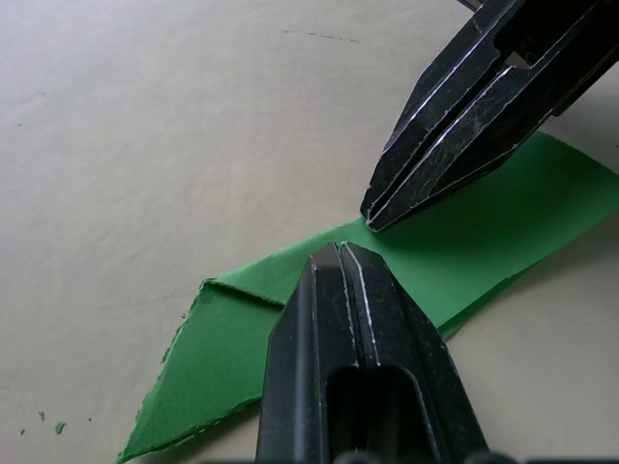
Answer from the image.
Let me check the distance from the surface at <108, 260> to the surface at <259, 194>.
A) 1.9 inches B) 1.1 inches C) 0.7 inches D) 0.4 inches
A
What is the distance between the camera and the surface at <283, 315>?
A) 2.9 inches B) 2.0 inches
A
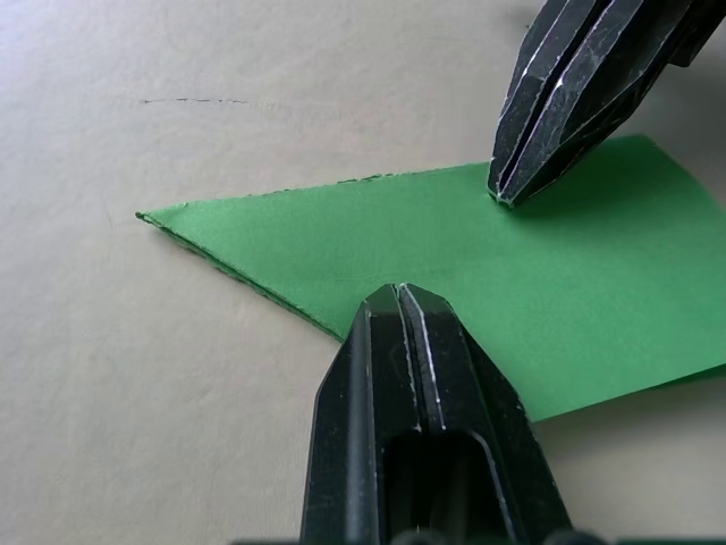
Let me check the distance from the surface at <698, 337> to the surface at <184, 449>.
A) 4.6 inches B) 3.0 inches C) 2.0 inches D) 1.3 inches
A
What is the distance between the camera and the surface at <125, 217>?
A) 2.8 inches B) 4.4 inches
B
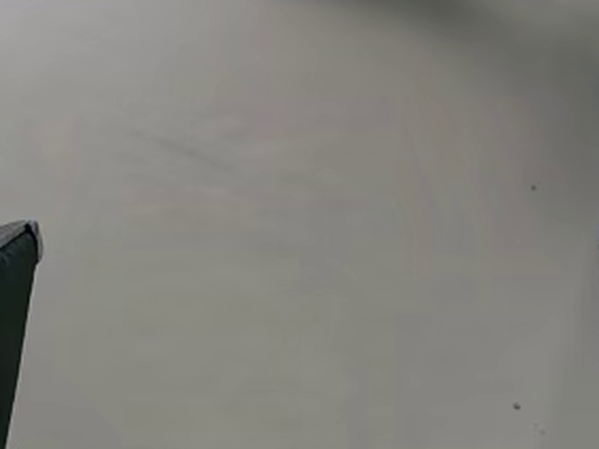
Let me check the distance from the surface at <13, 193> to the surface at <462, 217>.
A) 3.3 inches B) 16.0 inches C) 9.5 inches D) 5.6 inches
D
What is the distance between the camera and the surface at <337, 96>?
A) 11.9 inches B) 8.1 inches
A
